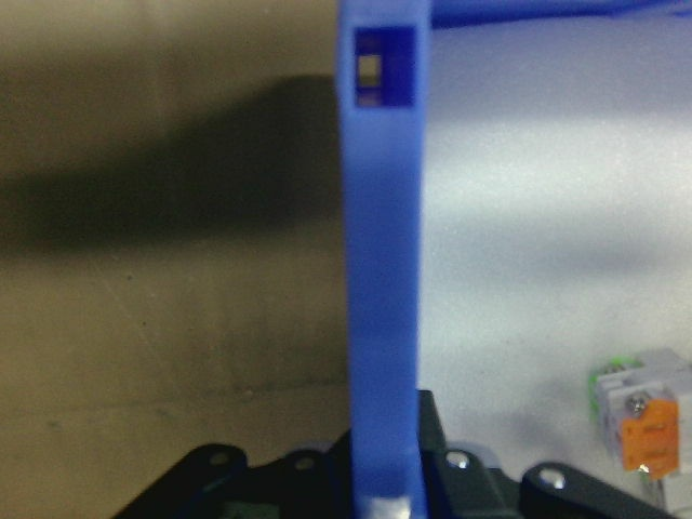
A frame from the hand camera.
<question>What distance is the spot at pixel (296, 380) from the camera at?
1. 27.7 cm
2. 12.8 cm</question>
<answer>1</answer>
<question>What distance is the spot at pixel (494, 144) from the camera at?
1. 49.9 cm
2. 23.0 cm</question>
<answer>2</answer>
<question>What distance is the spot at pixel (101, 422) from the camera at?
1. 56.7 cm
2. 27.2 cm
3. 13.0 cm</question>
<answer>2</answer>
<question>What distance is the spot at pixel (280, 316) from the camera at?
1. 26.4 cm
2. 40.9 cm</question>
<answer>1</answer>
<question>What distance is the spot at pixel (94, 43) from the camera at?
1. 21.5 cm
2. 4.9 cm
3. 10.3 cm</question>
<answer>1</answer>
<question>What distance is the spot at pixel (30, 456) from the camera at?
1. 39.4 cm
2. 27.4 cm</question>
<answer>2</answer>
